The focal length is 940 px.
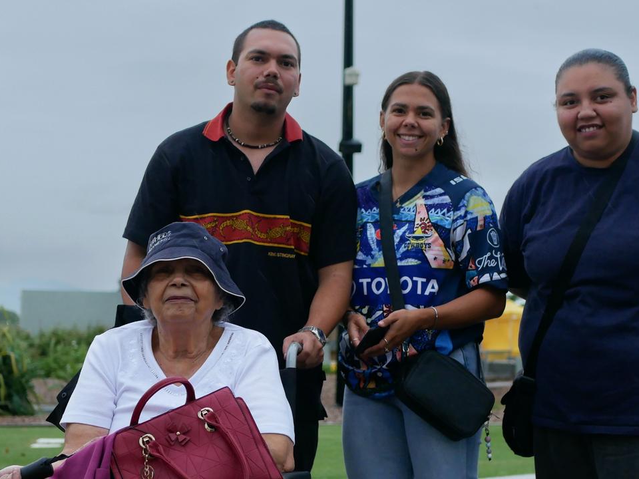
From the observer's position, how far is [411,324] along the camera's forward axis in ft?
11.1

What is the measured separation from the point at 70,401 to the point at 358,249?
124 centimetres

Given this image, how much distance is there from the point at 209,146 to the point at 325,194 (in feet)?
1.65

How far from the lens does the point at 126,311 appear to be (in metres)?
3.55

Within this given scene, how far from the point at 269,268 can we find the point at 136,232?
0.55 meters

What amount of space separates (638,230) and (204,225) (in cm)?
159

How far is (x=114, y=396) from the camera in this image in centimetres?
311

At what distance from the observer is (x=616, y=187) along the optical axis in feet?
10.9

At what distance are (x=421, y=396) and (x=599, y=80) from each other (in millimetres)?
1288

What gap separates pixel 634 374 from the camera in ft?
10.6

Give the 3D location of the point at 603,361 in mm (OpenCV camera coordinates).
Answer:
(995, 428, 3267)

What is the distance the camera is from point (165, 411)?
307 centimetres

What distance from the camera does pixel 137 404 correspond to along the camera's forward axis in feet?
9.15

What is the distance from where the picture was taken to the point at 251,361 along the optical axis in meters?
3.13

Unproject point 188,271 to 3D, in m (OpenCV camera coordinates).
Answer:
(-0.44, 0.11, 3.19)

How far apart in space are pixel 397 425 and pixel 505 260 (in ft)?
2.60

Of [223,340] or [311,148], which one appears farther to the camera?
[311,148]

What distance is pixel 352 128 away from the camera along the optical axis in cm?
1261

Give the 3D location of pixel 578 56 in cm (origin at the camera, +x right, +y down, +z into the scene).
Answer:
(95, -67, 343)

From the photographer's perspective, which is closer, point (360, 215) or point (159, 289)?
point (159, 289)
